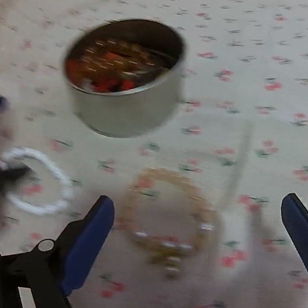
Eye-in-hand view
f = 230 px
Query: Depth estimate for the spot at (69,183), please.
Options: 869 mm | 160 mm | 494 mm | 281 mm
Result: 160 mm
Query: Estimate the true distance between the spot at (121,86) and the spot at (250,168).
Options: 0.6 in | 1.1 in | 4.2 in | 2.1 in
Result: 4.2 in
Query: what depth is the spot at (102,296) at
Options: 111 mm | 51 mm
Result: 111 mm
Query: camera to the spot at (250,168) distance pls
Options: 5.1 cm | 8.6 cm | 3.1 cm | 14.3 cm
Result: 14.3 cm
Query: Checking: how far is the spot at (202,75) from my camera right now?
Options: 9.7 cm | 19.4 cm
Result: 19.4 cm
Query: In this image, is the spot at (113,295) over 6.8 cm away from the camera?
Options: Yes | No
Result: Yes
